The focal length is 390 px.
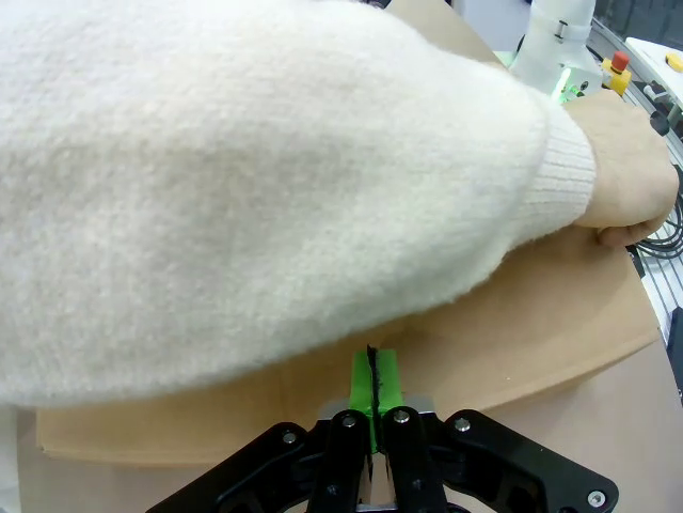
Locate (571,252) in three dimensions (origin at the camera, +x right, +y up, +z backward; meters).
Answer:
(0.131, 0.004, -0.191)

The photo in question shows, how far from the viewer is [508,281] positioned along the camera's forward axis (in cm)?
18.6

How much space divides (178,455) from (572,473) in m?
0.157

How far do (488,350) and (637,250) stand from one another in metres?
0.472

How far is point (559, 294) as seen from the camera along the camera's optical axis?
7.08 inches

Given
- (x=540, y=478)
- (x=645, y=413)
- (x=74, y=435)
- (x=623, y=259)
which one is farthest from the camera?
(x=645, y=413)

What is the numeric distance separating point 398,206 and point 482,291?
0.116 metres

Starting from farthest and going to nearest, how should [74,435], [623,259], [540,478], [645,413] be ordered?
1. [645,413]
2. [623,259]
3. [74,435]
4. [540,478]

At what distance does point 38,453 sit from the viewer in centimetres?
23.5

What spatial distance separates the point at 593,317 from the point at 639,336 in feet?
0.109

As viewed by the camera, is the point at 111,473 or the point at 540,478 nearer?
the point at 540,478

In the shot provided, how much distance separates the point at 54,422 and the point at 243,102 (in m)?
0.199

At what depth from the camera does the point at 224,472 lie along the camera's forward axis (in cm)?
8.1

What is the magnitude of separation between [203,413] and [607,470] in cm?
28.6

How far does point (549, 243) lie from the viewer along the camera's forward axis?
19.5 centimetres

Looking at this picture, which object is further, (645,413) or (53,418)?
(645,413)

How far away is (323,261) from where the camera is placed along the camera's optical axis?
3.36 inches

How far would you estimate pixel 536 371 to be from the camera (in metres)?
0.162

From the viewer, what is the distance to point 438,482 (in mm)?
72

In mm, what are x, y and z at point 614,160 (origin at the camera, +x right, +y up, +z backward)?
(130, 47, -146)

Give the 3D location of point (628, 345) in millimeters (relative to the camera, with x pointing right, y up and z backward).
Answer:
(154, -45, -162)

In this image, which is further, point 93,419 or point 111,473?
point 111,473

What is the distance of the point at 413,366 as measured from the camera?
168 mm
